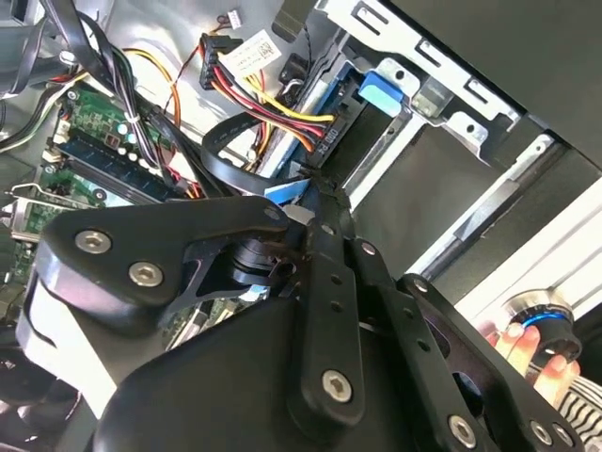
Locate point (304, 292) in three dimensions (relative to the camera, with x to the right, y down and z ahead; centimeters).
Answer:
(0.1, 1.5, 8.5)

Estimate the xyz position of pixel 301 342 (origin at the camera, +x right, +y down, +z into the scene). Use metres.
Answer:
(0.000, 0.022, 0.070)

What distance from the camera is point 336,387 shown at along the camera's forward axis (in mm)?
63

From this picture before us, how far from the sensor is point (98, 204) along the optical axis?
0.33 meters

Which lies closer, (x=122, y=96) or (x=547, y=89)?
(x=547, y=89)

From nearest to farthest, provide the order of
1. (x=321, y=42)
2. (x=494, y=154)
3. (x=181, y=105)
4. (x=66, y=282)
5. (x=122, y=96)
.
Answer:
(x=66, y=282) → (x=494, y=154) → (x=122, y=96) → (x=321, y=42) → (x=181, y=105)

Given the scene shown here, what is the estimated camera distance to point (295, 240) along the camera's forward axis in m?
0.12

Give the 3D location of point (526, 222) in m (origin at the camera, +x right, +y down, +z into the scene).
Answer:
(0.090, -0.001, 0.146)

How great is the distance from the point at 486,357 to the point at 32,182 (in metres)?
0.36

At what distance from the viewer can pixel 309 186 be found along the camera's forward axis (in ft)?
0.50

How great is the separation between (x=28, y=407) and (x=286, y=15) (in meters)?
0.36

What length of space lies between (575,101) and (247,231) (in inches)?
4.60

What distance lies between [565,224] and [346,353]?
0.36 meters

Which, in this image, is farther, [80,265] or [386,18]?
[386,18]

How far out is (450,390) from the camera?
0.07m

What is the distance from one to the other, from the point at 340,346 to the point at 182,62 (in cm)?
27.5

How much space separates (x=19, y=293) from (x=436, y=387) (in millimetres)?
439

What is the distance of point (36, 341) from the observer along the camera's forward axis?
74 millimetres

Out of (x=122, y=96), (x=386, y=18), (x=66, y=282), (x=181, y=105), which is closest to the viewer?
(x=66, y=282)

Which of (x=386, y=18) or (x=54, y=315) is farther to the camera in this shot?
(x=386, y=18)

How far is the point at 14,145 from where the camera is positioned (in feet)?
0.96

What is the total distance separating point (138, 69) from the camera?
0.28m

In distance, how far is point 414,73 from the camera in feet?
0.45
